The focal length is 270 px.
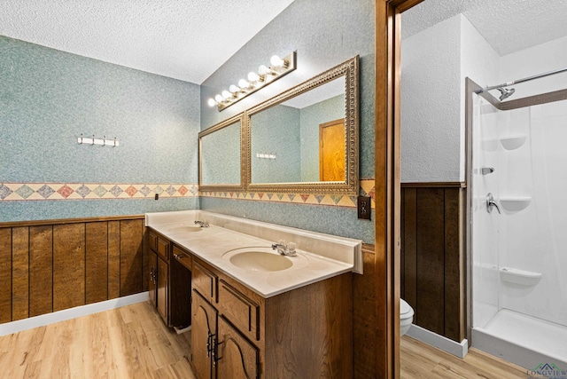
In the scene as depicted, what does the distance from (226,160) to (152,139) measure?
2.95ft

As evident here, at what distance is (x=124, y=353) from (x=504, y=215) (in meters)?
3.19

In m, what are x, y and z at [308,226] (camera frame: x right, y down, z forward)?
(0.15, 0.22, 1.60)

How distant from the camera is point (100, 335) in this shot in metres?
2.08

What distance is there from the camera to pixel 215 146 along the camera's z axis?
2697mm

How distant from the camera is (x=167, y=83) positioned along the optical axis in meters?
2.85

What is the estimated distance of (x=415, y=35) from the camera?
2020 mm

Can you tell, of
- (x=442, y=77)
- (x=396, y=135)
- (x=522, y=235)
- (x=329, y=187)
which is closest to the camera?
(x=396, y=135)

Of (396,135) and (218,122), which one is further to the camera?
(218,122)

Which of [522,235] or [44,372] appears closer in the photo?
[44,372]

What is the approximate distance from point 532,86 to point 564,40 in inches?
13.7

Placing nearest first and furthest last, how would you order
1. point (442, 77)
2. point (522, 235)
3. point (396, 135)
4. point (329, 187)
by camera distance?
point (396, 135) < point (329, 187) < point (442, 77) < point (522, 235)

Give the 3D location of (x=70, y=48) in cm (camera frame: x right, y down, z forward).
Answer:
(-181, -120, 228)

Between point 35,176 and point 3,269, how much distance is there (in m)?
0.76

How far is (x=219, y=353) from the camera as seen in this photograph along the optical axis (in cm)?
126

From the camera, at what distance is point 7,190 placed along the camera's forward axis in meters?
2.13

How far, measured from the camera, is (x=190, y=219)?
9.48ft

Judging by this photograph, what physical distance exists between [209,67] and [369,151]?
6.68ft

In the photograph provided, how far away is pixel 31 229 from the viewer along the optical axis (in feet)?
7.26

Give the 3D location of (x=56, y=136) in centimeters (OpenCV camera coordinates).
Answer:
(-195, -46, 230)

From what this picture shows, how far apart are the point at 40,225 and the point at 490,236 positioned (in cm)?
371

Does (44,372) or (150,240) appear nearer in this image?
(44,372)

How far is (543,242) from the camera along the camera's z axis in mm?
2152
